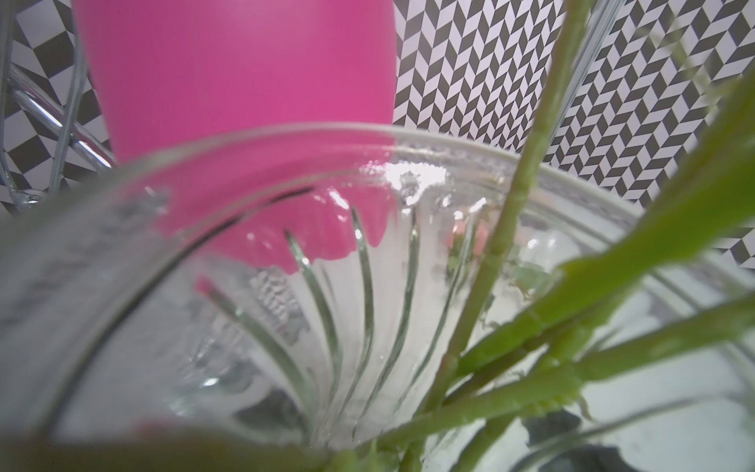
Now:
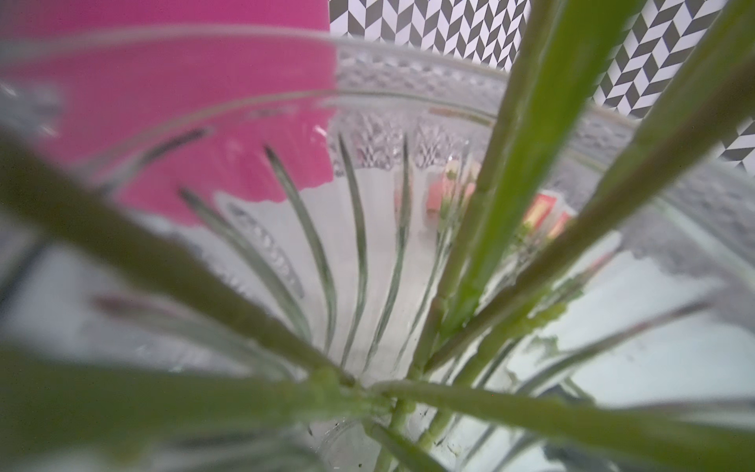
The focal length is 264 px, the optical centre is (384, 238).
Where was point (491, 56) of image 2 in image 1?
[515, 101]
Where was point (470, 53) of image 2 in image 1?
[495, 98]
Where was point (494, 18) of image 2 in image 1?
[519, 67]
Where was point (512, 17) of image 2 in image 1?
[536, 67]
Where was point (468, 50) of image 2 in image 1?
[493, 96]
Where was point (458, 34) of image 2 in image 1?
[485, 81]
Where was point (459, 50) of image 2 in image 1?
[485, 95]
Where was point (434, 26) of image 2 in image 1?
[463, 73]
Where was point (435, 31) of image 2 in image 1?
[463, 78]
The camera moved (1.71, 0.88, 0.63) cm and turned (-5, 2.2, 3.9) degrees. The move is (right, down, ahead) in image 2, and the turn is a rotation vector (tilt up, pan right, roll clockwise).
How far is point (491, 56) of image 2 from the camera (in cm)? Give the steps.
Match in image 1: (515, 101)
Lens distortion: small, but non-square pixels can throw off triangulation
Depth by eye ≈ 50.0 cm
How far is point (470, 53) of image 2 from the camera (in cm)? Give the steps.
Match in image 1: (495, 98)
Lens distortion: small, but non-square pixels can throw off triangulation
Depth by eye ≈ 46.4 cm
